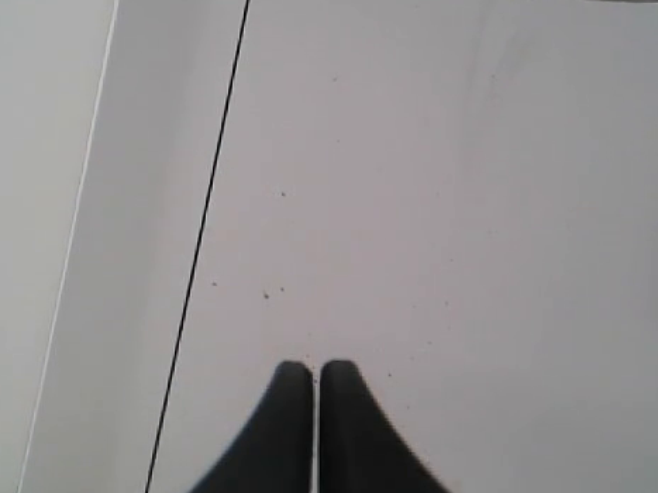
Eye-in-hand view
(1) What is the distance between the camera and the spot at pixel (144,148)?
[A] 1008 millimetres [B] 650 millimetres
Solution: A
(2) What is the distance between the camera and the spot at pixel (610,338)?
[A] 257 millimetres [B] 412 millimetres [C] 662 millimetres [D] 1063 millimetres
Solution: C
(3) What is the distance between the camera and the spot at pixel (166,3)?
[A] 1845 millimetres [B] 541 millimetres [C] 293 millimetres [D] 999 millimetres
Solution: D
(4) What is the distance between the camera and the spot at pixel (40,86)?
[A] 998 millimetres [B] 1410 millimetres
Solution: A
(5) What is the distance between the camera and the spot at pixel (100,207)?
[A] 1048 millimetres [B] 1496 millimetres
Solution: A
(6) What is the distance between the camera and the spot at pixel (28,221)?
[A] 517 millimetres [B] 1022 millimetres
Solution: B
